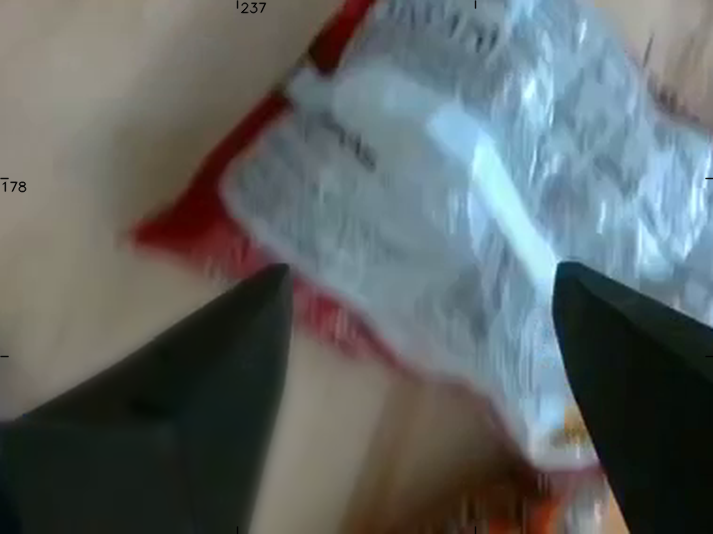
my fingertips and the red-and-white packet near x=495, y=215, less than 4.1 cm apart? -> Yes.
